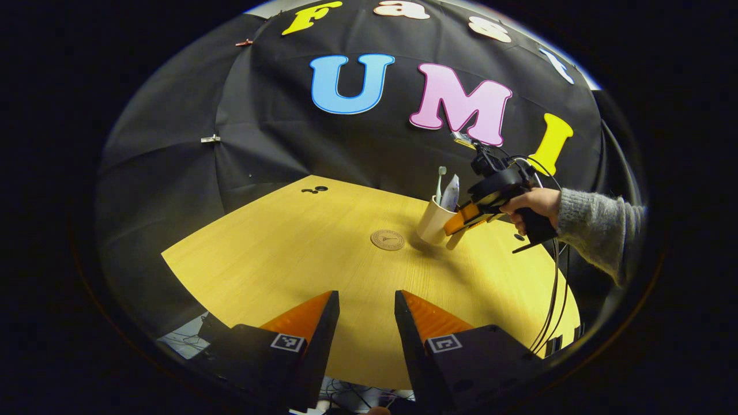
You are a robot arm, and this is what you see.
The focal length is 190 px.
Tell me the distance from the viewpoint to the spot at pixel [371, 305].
~29.0 cm

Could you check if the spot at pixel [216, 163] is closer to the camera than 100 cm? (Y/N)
Y

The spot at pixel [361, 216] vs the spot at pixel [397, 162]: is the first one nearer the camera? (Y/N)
Y

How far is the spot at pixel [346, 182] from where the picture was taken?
~83.0 cm

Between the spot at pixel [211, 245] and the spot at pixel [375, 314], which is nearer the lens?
the spot at pixel [375, 314]

